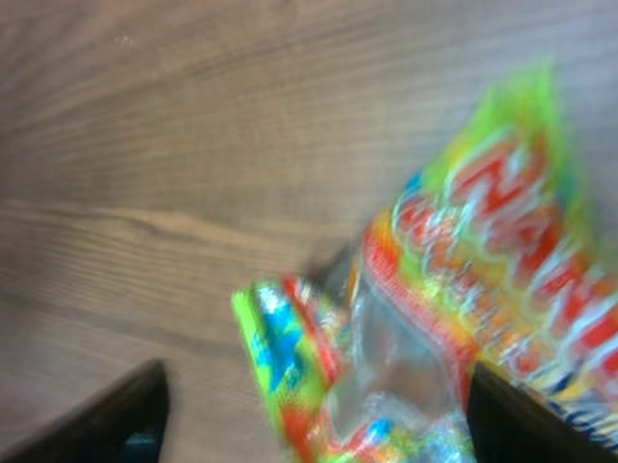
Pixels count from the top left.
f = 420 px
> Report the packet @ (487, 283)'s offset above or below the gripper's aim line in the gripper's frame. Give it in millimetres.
up 3
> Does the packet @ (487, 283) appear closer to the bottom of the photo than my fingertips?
no
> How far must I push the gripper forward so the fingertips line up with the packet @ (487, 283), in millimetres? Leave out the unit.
37
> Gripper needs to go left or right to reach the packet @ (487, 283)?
right
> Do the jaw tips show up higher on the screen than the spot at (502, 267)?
no
